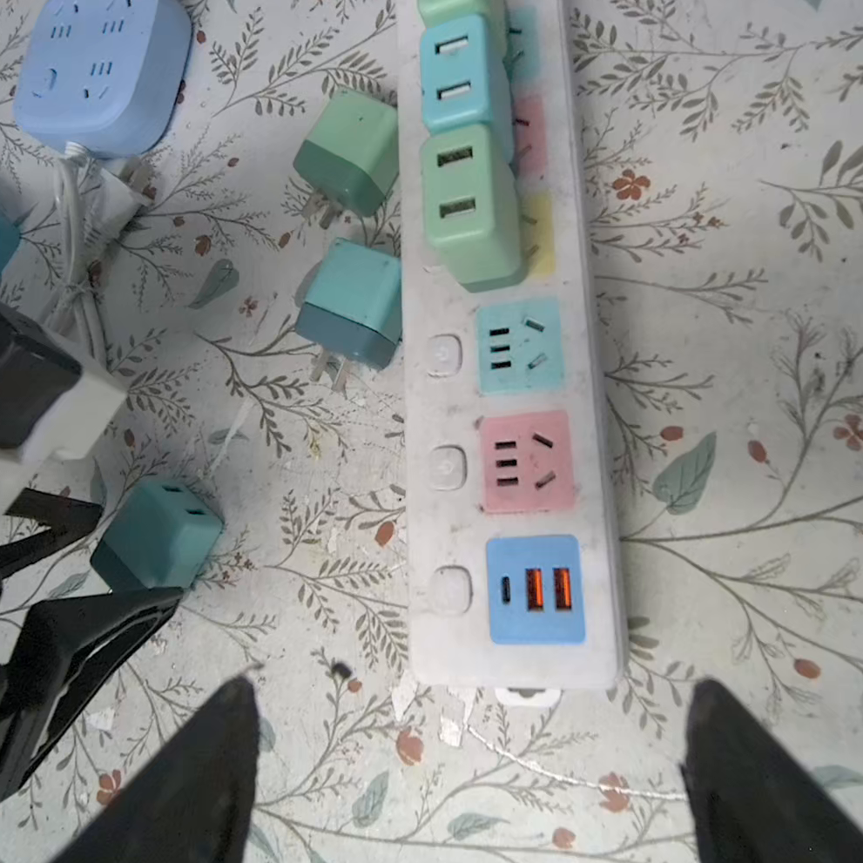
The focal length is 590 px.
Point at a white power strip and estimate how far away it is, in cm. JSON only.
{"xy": [517, 610], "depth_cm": 20.8}
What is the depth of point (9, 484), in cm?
18.0
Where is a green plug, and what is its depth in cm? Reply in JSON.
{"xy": [349, 152], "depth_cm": 27.3}
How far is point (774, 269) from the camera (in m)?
0.232
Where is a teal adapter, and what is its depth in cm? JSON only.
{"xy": [164, 533], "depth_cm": 26.4}
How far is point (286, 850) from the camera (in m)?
0.247
